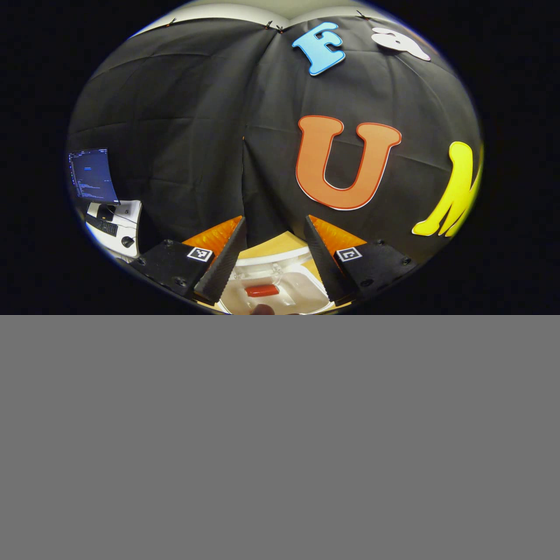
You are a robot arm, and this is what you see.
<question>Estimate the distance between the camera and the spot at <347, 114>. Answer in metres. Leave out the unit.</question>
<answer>0.330</answer>
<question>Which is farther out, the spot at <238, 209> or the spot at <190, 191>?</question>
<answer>spot at <238, 209></answer>
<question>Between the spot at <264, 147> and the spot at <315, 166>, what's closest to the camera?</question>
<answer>spot at <315, 166></answer>
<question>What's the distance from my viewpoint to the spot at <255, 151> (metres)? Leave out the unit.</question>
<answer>0.584</answer>
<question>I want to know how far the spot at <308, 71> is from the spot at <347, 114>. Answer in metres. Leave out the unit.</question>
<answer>0.251</answer>
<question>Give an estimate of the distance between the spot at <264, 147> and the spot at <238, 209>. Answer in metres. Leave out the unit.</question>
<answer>0.431</answer>
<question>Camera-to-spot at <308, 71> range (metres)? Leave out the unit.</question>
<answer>0.406</answer>
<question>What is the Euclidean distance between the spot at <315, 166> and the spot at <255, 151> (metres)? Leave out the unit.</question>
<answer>0.281</answer>
